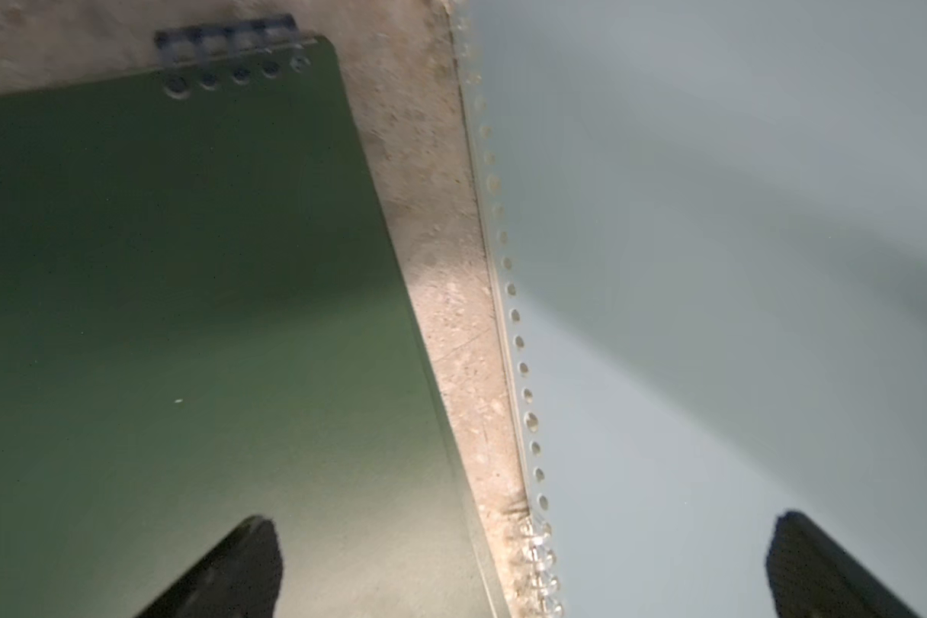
If the dark green notebook located at <117, 329> stays put, which way does the spiral located at <541, 555> go to reach it, right or left?

Left.

If the robot picked up the dark green notebook located at <117, 329> and carried it over to the spiral located at <541, 555>, would it move up or down in the image?

Down.

